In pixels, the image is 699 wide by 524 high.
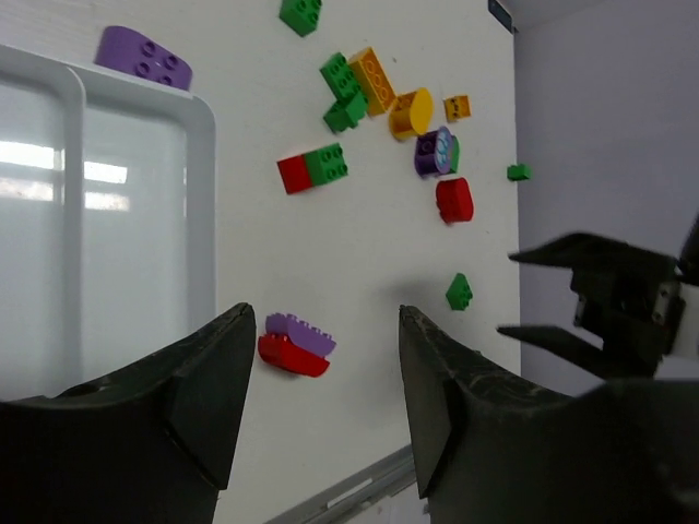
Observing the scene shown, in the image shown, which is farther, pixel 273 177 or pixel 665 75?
pixel 665 75

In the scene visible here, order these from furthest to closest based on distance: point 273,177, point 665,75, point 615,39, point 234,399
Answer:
point 615,39 > point 665,75 > point 273,177 > point 234,399

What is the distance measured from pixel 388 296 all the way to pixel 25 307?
357mm

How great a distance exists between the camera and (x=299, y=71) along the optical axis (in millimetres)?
411

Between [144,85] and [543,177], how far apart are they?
0.77m

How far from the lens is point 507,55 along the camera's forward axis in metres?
0.78

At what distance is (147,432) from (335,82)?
16.72 inches

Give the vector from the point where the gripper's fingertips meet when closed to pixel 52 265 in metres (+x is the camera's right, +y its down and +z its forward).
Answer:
(-0.171, -0.017, 0.111)

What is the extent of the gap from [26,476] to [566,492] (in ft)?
0.19

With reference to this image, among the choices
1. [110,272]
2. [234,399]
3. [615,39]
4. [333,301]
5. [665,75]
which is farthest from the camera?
[615,39]

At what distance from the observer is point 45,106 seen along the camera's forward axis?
0.843ft

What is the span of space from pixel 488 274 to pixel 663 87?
425 millimetres

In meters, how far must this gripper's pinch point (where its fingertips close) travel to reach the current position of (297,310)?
0.26

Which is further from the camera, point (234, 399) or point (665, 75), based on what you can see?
point (665, 75)

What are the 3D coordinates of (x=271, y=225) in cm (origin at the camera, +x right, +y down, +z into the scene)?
(-6.3, -3.7, 38.6)

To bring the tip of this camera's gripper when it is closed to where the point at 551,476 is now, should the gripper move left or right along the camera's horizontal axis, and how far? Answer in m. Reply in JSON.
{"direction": "right", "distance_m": 0.028}

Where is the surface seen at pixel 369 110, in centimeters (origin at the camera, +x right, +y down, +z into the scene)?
(3.2, -17.4, 48.0)

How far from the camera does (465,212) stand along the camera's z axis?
0.59 meters

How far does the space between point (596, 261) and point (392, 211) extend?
227 mm

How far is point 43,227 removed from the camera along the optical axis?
0.842 ft

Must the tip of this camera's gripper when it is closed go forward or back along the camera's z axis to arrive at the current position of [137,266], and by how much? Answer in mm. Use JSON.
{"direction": "forward", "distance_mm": 149}

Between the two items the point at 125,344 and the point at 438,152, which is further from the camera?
the point at 438,152

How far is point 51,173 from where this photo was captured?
0.853 feet

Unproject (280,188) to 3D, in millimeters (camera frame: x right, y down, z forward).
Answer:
(-56, -71, 394)

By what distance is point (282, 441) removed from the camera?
395 mm

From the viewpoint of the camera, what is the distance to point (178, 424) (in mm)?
80

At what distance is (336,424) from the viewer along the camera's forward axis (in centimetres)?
44.7
